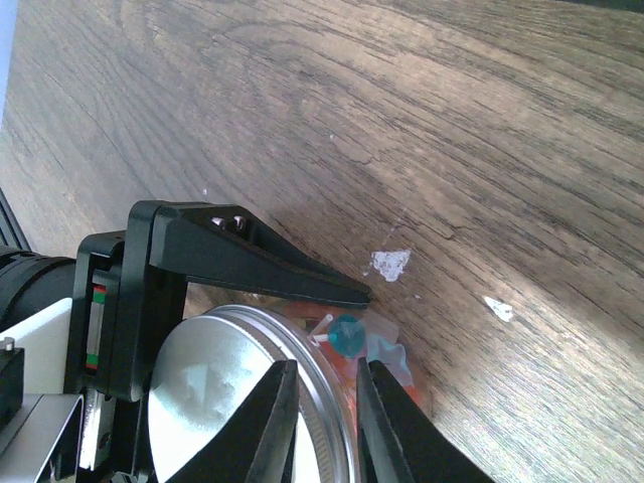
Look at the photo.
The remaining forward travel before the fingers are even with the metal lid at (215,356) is 1.9cm.
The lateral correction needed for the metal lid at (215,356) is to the left.
